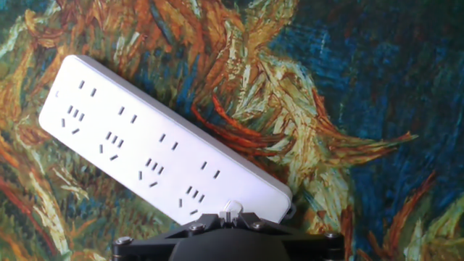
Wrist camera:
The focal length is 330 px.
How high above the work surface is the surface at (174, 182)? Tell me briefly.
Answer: Relative to the work surface, the height of the surface at (174, 182) is 2.8 centimeters.
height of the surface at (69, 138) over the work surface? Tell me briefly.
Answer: The surface at (69, 138) is 2.8 centimeters above the work surface.
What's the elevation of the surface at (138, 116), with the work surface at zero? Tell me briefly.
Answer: Relative to the work surface, the height of the surface at (138, 116) is 2.8 centimeters.
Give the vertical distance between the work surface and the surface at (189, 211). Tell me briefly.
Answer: Measured up from the work surface, the surface at (189, 211) is at 2.7 centimeters.
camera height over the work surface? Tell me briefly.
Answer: The lens's height over the work surface is 27.6 centimeters.
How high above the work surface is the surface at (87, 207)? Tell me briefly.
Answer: Measured up from the work surface, the surface at (87, 207) is at 0.0 centimeters.
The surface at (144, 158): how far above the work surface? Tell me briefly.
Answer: Relative to the work surface, the height of the surface at (144, 158) is 2.8 centimeters.
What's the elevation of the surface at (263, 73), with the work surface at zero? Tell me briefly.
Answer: The surface at (263, 73) is 0.0 centimeters above the work surface.
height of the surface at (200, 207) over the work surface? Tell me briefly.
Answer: Relative to the work surface, the height of the surface at (200, 207) is 2.7 centimeters.
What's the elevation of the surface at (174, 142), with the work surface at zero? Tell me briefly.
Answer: Relative to the work surface, the height of the surface at (174, 142) is 2.8 centimeters.
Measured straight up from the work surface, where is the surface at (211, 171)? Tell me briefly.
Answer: Relative to the work surface, the height of the surface at (211, 171) is 2.7 centimeters.
